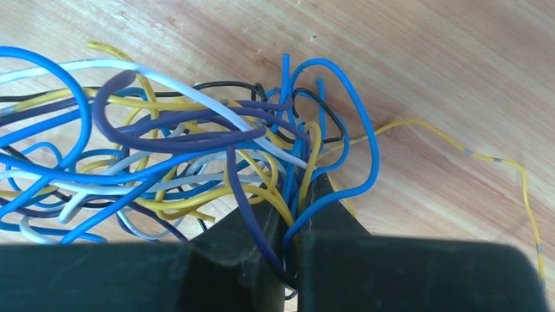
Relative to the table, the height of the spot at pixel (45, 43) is 0.000 m.
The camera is 0.132 m above the table.
